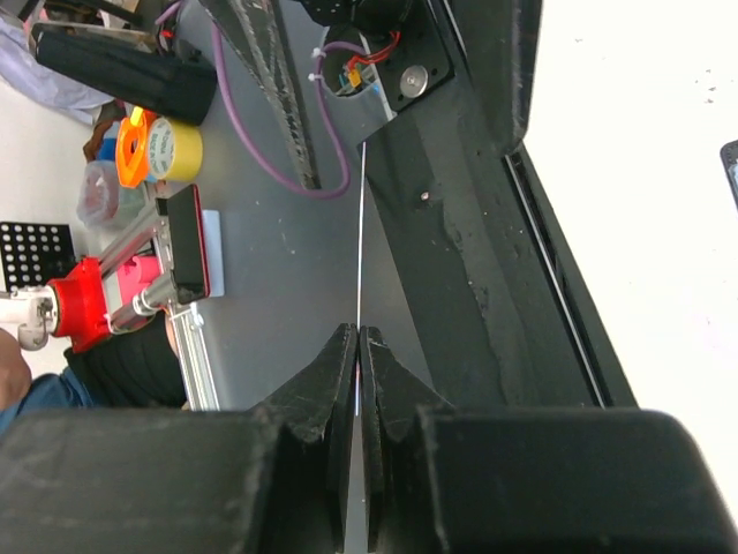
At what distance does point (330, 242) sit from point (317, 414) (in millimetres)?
436

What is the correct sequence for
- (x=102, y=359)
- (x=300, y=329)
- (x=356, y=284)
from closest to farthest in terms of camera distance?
1. (x=356, y=284)
2. (x=300, y=329)
3. (x=102, y=359)

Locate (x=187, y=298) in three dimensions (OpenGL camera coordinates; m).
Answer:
(-0.247, -0.032, -0.625)

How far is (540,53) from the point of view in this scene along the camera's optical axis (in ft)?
1.165

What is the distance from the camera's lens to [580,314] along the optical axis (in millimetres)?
343

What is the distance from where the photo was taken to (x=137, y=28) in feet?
2.325

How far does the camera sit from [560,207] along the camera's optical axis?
0.349 m

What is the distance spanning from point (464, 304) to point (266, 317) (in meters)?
0.280

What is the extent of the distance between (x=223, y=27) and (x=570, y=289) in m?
0.305

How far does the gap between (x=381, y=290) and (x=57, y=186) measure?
7.972ft

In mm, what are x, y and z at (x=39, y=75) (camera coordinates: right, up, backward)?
(-1586, 969, -2179)

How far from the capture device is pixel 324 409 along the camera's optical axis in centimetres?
7.8

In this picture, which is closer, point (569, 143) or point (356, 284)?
point (569, 143)

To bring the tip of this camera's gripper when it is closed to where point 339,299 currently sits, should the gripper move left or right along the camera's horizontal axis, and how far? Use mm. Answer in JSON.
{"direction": "left", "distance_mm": 27}

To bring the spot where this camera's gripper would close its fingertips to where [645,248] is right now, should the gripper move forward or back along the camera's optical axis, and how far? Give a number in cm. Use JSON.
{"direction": "forward", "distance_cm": 16.4}

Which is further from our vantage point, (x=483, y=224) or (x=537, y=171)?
(x=483, y=224)

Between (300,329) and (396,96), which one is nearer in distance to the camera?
(396,96)

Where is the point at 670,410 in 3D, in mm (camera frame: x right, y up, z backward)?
(208, -92, -307)

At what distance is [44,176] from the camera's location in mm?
2221

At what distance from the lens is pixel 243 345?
61.6 cm

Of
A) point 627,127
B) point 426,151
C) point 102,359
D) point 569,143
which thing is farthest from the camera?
point 102,359

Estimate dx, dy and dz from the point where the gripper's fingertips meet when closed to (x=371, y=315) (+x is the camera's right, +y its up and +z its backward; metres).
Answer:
(0.008, -0.023, -0.323)

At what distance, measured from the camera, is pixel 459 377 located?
0.409m

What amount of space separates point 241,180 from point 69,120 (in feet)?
7.737

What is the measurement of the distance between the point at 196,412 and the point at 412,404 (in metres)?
0.053

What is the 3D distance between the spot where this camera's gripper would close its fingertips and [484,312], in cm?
26.4

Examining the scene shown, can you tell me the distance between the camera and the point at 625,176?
320mm
